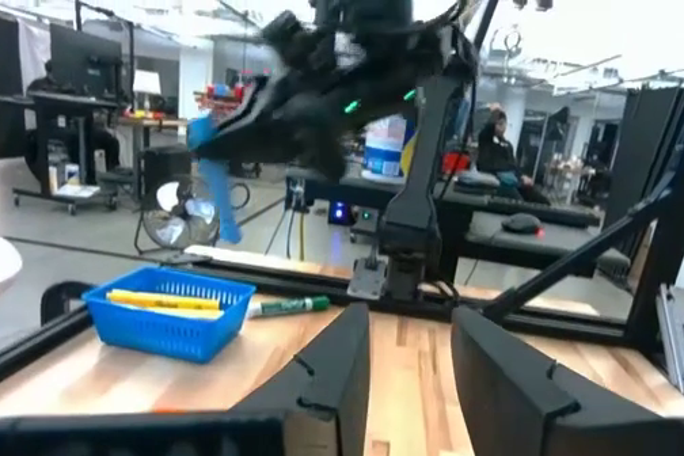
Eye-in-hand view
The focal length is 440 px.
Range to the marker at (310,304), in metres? 0.621
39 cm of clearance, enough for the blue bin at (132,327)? yes
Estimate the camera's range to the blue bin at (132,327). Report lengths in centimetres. 45.9
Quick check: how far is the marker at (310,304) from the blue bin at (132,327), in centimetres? 23.0
